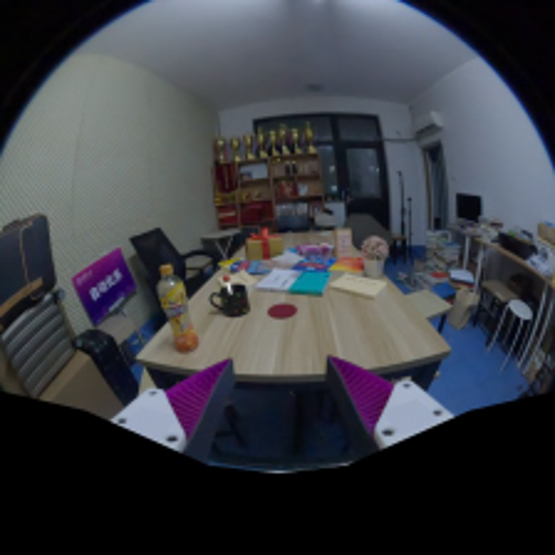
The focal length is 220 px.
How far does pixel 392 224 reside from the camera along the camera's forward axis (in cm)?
306.3

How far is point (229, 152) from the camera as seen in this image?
2.87 meters

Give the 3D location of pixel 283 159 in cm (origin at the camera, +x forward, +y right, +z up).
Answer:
(288.0, 8.7, 172.5)

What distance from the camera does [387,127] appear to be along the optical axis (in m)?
2.50

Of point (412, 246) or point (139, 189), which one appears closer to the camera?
point (139, 189)

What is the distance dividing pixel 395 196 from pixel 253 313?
3271mm

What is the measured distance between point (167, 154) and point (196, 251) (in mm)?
1214

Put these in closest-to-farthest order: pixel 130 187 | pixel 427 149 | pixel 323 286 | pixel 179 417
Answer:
pixel 179 417 < pixel 323 286 < pixel 130 187 < pixel 427 149

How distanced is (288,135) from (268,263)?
268.6cm

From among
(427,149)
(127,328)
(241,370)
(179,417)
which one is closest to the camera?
(179,417)

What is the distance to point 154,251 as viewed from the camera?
1462 mm

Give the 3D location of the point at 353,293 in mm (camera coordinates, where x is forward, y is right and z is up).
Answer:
(710, 257, -58)

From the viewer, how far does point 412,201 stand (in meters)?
2.88

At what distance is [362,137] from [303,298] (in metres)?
3.21

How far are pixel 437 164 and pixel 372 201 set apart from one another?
141.4cm

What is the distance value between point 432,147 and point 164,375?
3913 mm

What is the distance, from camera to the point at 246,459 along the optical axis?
0.72 metres

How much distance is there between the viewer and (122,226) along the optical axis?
4.654ft

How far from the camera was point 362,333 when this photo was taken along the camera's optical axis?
49.6cm

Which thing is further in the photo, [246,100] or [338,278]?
[246,100]

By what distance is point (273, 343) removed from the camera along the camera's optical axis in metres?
0.51

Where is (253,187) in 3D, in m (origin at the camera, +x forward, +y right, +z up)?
(3.026, -0.354, 1.331)
